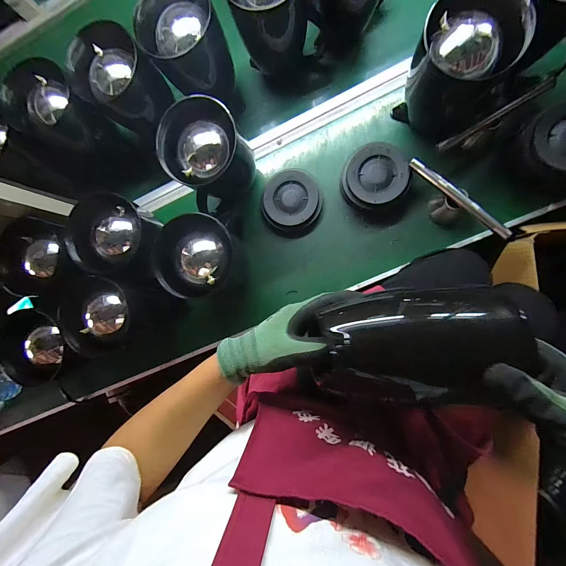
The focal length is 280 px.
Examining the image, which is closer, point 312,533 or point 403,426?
point 312,533

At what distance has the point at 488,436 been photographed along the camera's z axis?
475 mm

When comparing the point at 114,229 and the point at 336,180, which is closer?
the point at 114,229

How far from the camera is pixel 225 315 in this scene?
66.7cm

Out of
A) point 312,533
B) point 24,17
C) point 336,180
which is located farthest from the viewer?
point 24,17

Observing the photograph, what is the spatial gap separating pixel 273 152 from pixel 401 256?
1.107 feet

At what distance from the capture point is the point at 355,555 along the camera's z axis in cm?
18.0

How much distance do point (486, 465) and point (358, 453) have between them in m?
0.544

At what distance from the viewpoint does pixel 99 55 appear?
47.7 centimetres

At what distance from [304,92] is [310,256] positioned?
1.170 ft

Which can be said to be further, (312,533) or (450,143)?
(450,143)

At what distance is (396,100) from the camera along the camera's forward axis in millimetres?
552

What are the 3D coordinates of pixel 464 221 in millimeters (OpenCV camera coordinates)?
(340, -114, 530)

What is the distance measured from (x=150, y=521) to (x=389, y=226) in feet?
1.789

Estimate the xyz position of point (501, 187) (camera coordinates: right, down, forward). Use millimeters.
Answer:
(417, -182, 541)

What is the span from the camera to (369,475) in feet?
0.765

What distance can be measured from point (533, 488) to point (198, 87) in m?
0.972

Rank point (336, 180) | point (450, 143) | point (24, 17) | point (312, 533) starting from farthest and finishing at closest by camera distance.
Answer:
point (24, 17) → point (336, 180) → point (450, 143) → point (312, 533)

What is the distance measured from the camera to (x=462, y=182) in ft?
1.804

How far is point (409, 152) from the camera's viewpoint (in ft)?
1.762

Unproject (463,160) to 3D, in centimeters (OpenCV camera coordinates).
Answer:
(34.4, -23.2, 53.9)

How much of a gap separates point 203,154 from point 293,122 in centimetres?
24.5

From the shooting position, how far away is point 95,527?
19.1 centimetres
